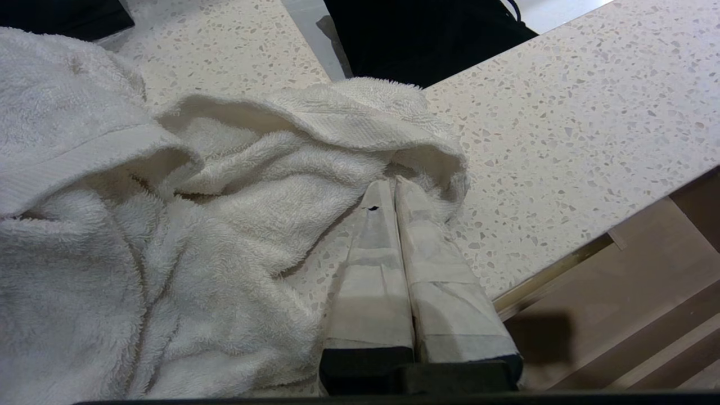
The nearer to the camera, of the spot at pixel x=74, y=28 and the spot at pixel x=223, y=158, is the spot at pixel x=223, y=158.
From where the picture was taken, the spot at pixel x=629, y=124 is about 22.0 cm away.
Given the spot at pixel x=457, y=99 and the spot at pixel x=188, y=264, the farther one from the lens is the spot at pixel x=457, y=99.
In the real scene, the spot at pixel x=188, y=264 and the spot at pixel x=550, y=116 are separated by 21.9 cm, point to point.
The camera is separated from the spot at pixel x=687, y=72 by 23.1 cm.
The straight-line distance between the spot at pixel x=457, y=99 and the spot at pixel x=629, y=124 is 10.4 cm.
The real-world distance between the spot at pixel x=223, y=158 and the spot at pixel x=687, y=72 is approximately 28.6 cm.
